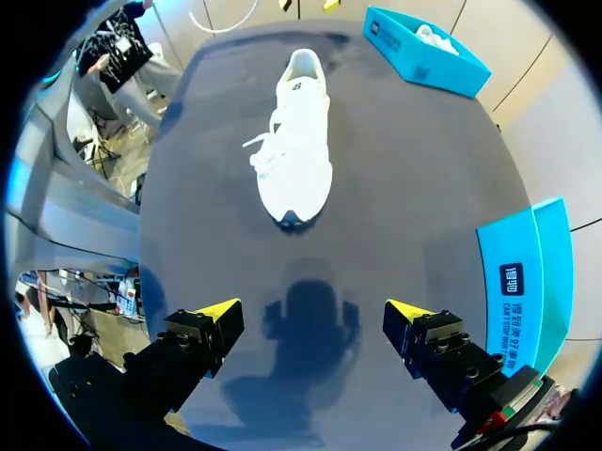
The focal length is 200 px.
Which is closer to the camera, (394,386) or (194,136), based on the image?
(394,386)

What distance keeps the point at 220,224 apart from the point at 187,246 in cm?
7.0

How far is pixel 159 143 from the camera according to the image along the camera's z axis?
0.32 metres

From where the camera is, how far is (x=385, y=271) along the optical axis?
270mm

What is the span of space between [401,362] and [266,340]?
0.689 feet

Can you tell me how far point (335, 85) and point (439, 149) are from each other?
0.26 m

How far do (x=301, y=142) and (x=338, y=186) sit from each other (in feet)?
0.32

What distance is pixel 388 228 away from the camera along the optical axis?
28.4 cm

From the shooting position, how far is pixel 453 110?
35.5cm

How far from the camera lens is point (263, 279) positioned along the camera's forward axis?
26.5cm

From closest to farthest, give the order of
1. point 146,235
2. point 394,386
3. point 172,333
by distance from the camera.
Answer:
point 172,333 → point 394,386 → point 146,235

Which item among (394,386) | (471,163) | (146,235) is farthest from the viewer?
(471,163)

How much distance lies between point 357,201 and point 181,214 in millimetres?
294

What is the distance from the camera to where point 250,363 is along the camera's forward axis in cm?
23.6

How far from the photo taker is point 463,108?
0.36m

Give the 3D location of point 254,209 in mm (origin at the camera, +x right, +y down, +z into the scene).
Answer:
(-90, -32, 286)

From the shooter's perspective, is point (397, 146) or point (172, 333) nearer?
point (172, 333)

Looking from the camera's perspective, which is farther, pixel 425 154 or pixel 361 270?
pixel 425 154

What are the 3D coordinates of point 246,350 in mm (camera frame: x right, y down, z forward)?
(-99, 177, 241)

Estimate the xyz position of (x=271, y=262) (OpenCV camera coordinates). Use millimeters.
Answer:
(-60, 44, 270)

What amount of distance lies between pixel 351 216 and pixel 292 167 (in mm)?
113

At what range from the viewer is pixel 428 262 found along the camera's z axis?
0.895 ft

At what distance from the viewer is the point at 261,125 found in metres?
0.32
